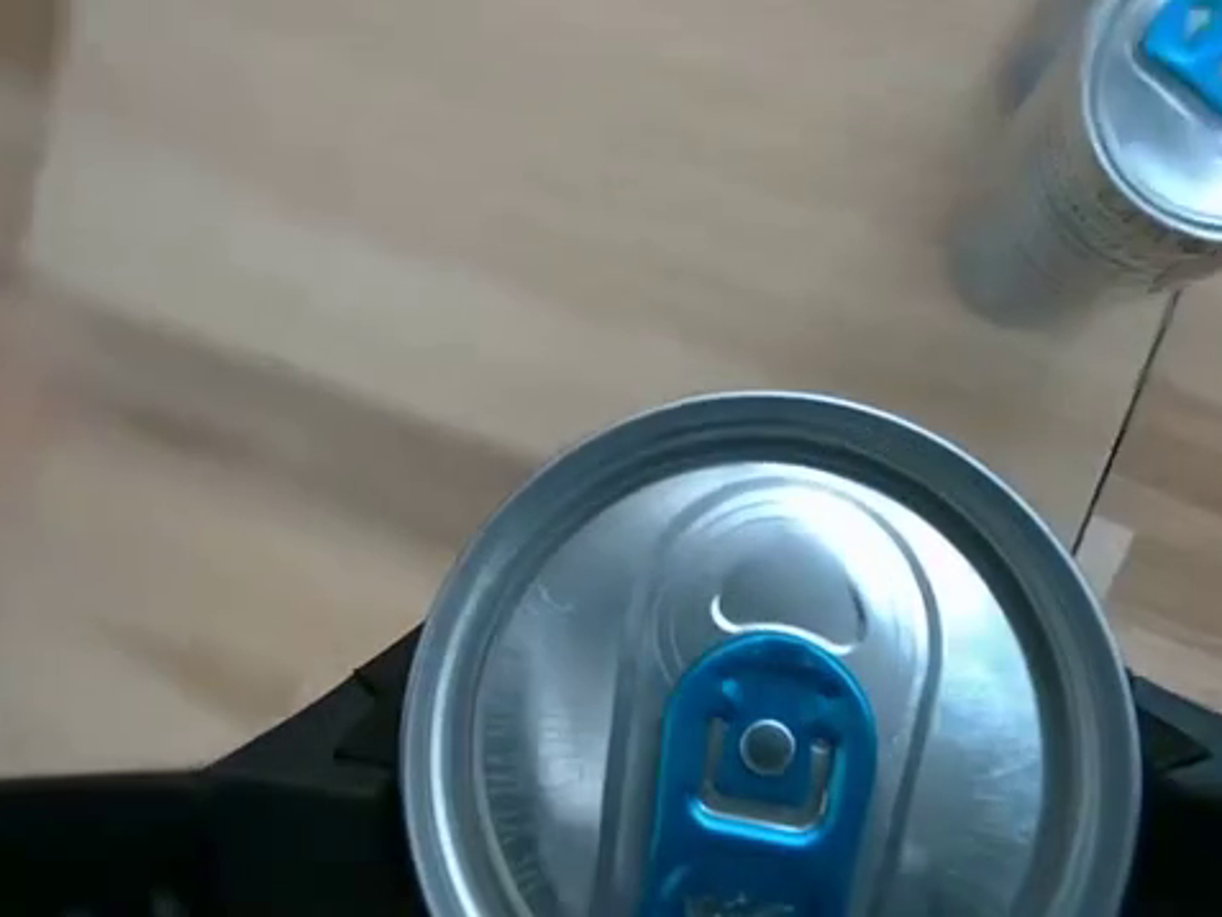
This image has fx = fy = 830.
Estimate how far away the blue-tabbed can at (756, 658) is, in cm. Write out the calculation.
True span ≈ 5.6 cm
Edge pixels: (418, 658), (1118, 658)
Span in pixels = 1118 - 418 = 700 px
Distance from the camera = focal length × true span / span in pixels = 830 × 5.6 / 700 = 6.6 cm
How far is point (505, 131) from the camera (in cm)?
28.5
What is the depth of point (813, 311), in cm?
26.8
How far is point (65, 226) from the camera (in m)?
0.322
